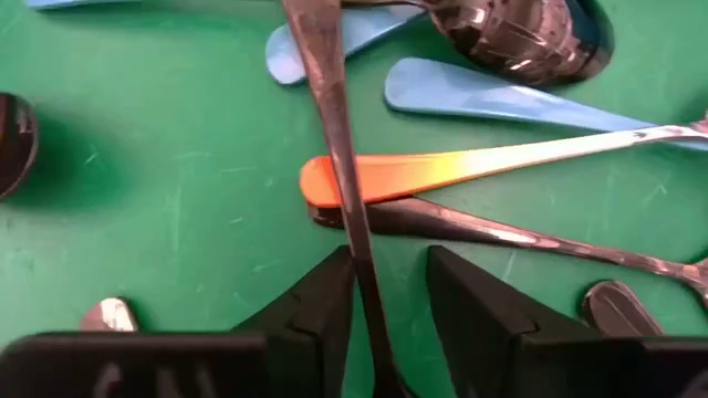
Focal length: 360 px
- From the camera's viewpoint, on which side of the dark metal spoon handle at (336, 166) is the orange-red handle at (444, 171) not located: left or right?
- Left
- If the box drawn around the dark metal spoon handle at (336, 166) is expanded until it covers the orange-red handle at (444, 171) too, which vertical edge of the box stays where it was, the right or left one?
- Left
